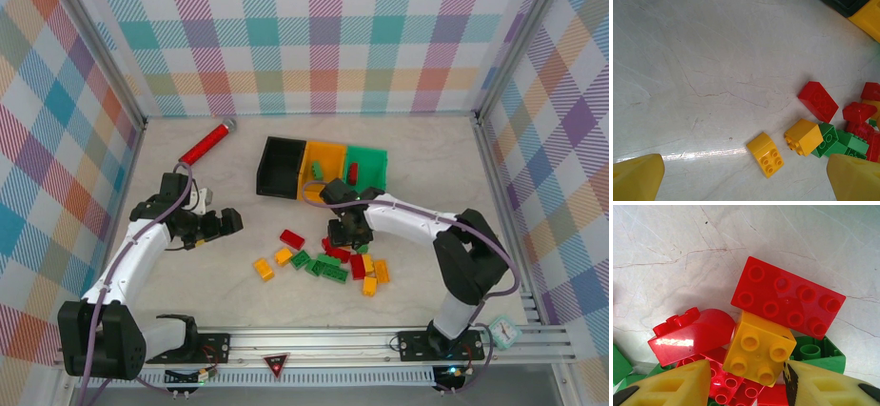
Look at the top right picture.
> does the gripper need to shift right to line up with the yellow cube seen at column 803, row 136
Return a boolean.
True
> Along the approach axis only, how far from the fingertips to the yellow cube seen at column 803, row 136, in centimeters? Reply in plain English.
The yellow cube seen at column 803, row 136 lies ahead of the gripper tips, along the gripper axis, by 11.0 centimeters.
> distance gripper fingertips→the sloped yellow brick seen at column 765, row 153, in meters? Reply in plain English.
The sloped yellow brick seen at column 765, row 153 is located 0.128 meters from the end effector's fingertips.
